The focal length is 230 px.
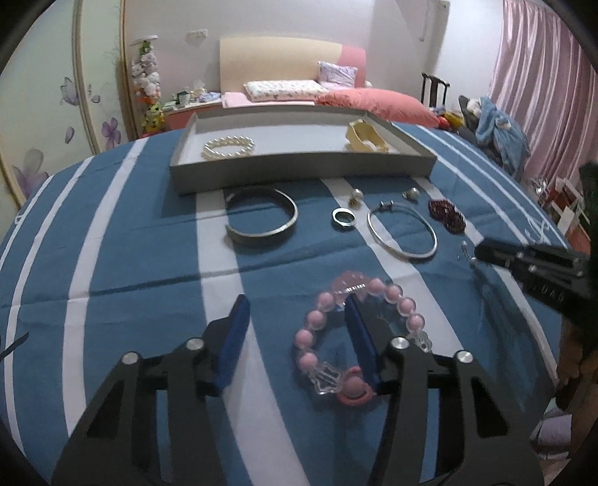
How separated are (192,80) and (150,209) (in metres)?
2.117

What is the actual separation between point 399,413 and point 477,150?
742mm

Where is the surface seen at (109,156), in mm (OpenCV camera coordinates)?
(-341, -159, 286)

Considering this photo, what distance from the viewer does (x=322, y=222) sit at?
0.644 feet

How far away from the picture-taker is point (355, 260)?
17.1 cm

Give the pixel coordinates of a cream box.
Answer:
(366,140)

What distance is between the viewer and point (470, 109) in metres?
1.356

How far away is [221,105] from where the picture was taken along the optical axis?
154.0 cm

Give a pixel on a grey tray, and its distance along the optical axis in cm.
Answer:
(299, 164), 22.2 cm

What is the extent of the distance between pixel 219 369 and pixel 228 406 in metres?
0.055

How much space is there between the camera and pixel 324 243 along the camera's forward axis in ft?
0.592

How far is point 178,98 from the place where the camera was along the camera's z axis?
1471 millimetres

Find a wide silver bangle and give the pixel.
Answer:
(262, 237)

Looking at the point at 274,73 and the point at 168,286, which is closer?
the point at 168,286

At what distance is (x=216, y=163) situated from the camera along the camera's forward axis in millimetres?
195

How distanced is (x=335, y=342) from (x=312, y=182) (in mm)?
166

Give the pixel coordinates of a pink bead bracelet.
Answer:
(373, 289)

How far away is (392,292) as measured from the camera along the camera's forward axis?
14.1cm

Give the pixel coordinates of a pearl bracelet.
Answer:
(227,147)

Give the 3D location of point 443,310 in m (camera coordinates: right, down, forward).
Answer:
(0.110, 0.050, 0.144)

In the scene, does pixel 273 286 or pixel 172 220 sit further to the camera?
pixel 172 220

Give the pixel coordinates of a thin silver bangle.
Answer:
(401,255)

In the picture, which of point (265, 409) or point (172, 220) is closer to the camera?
point (265, 409)
